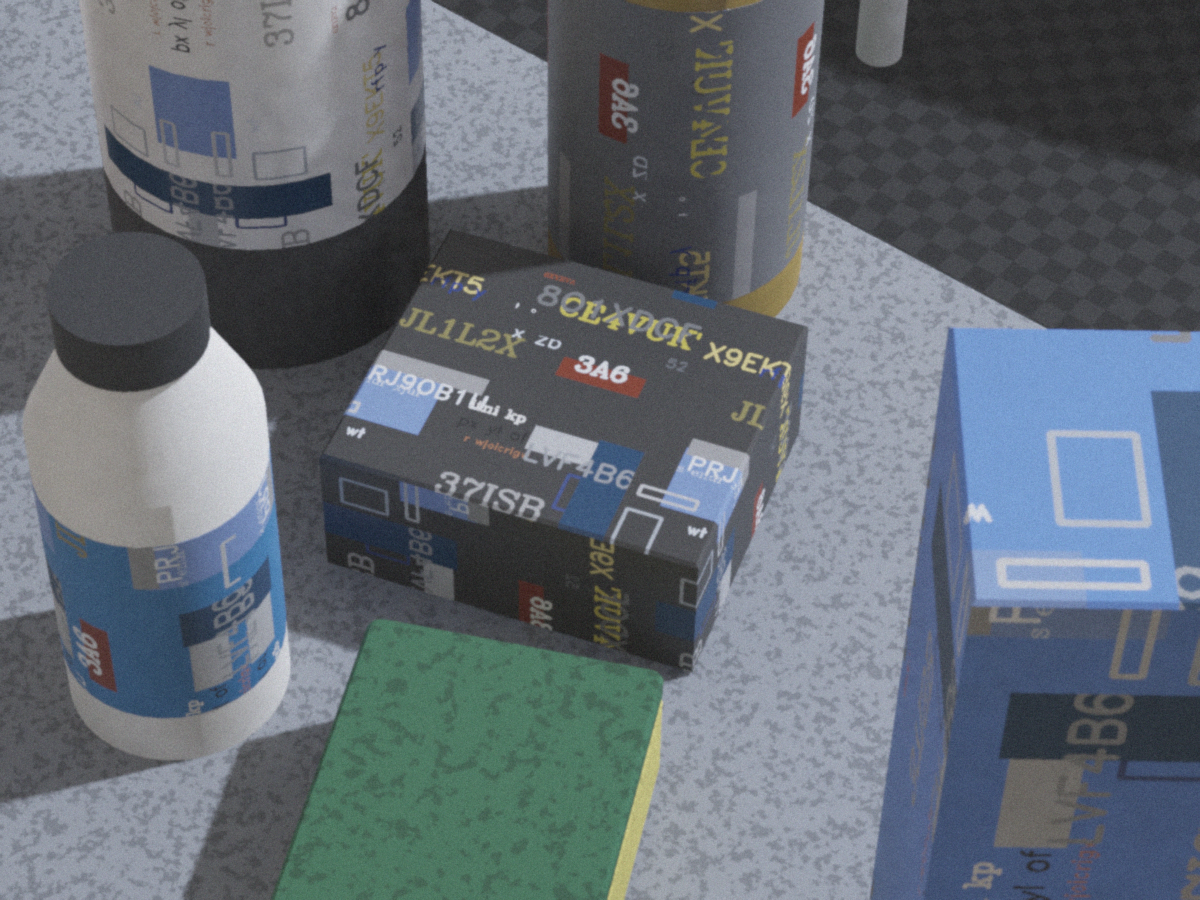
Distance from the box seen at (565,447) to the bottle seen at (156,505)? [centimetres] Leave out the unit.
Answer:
10.7
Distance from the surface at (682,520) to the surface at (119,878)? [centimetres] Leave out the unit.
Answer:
13.9
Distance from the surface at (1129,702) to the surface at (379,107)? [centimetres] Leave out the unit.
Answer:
27.1
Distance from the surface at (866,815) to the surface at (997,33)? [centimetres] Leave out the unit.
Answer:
134.0
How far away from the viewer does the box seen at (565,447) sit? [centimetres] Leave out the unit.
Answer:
68.9
